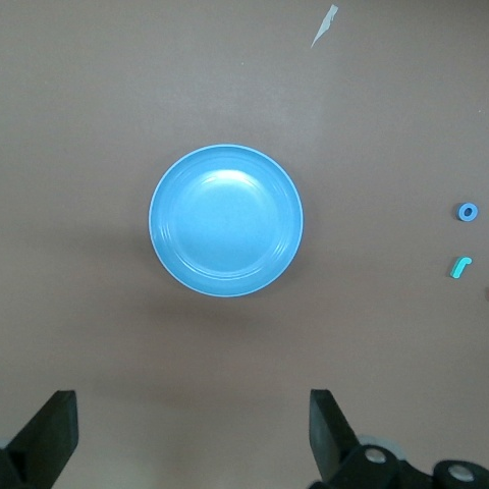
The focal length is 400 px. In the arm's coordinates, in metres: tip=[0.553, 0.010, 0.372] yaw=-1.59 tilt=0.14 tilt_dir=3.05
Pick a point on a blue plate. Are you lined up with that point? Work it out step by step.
Blue plate: at (224, 220)
Spot straight below the gripper: (214, 231)
Error right in the image ≈ 0.014 m
Error up in the image ≈ 0.015 m
Image right, in the arm's axes = (cos(yaw), sin(yaw)) = (cos(-1.59), sin(-1.59)) = (-0.019, -1.000)
Image up, in the arm's axes = (-sin(yaw), cos(yaw)) = (1.000, -0.019)
Move = error right * image right + error up * image up = 0.014 * (-0.019, -1.000) + 0.015 * (1.000, -0.019) = (0.015, -0.014) m
Target = tip + move = (0.553, 0.010) + (0.015, -0.014) = (0.568, -0.004) m
Length of the move = sqrt(0.015^2 + (-0.014)^2) = 0.021 m
Lined up (within 0.02 m)? 0.021 >= 0.02, so no
